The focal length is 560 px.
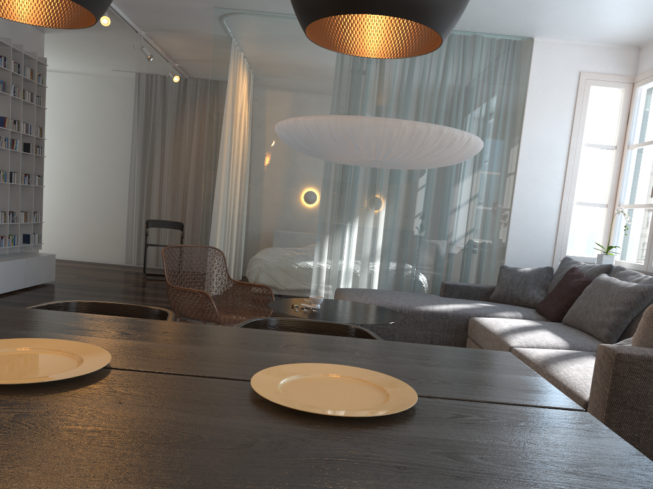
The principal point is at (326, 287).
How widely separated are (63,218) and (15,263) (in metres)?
3.20

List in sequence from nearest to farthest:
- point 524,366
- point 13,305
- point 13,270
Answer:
point 524,366 → point 13,305 → point 13,270

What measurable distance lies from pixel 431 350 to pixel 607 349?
2.92 ft

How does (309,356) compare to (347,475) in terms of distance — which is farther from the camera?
(309,356)

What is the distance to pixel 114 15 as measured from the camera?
18.1 ft

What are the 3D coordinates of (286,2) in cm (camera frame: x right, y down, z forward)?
(-34, -240, 475)

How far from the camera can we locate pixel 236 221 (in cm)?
526

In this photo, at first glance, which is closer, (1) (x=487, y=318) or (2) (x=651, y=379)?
(2) (x=651, y=379)

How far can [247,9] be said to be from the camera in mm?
4995

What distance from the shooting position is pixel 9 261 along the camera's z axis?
215 inches

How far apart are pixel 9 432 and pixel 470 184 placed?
484 centimetres

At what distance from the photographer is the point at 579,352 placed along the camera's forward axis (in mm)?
3087

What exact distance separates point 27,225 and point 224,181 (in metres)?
2.46

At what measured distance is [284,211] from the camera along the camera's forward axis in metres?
5.25

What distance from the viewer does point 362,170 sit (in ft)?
17.0

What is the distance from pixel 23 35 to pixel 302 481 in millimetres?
6760

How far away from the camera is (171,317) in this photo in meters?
1.88

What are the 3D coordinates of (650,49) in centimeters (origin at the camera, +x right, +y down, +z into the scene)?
(280, -205, 486)

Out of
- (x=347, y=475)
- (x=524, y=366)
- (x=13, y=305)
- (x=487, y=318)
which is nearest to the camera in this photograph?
(x=347, y=475)

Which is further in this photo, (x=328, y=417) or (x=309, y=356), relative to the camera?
(x=309, y=356)

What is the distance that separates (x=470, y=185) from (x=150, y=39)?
388 centimetres

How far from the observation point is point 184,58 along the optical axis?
22.7 feet

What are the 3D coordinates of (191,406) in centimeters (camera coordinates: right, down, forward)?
(-25, 22, 105)
